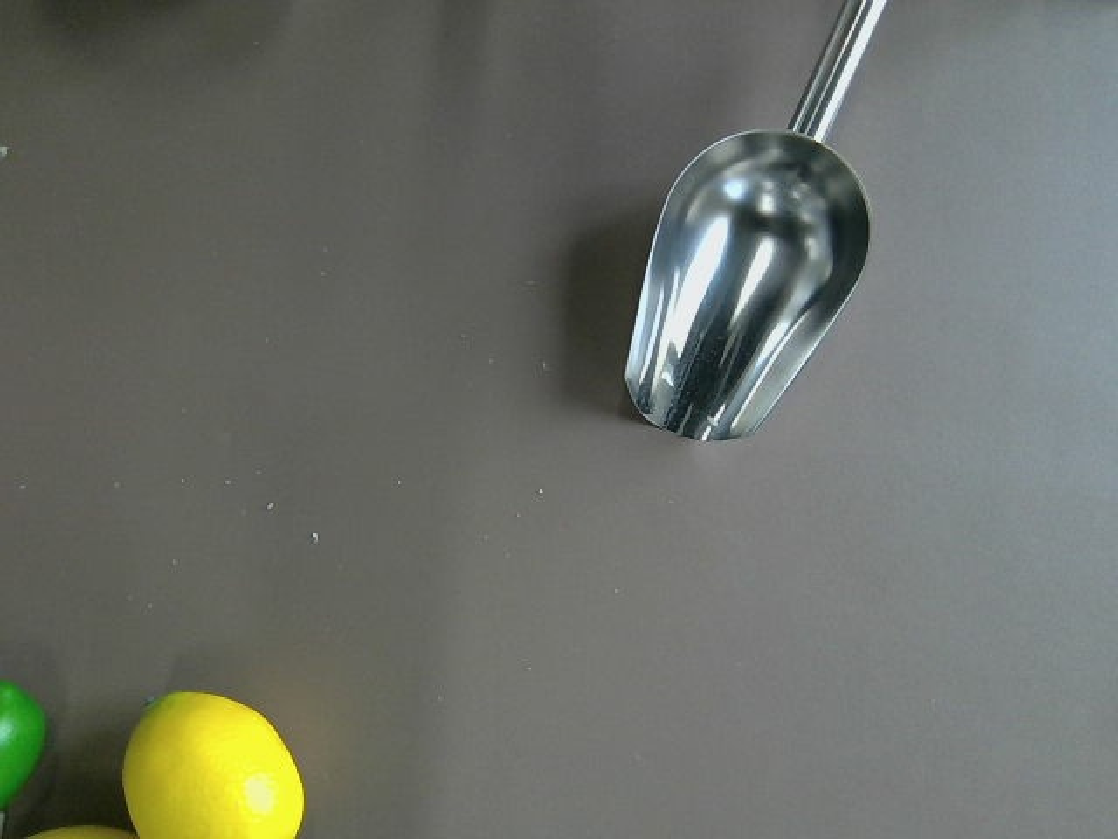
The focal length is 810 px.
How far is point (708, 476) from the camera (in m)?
0.409
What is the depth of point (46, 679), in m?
0.395
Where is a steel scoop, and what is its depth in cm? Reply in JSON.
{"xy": [743, 289], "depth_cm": 39.7}
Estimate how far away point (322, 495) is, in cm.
40.4
